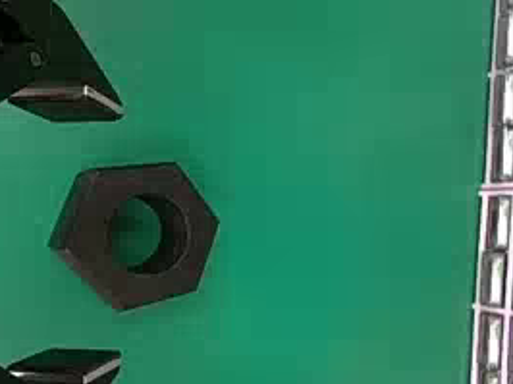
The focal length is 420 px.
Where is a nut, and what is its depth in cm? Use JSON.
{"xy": [166, 276], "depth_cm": 26.2}
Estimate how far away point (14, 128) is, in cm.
24.9
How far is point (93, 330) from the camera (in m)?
0.278
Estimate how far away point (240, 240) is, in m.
0.346
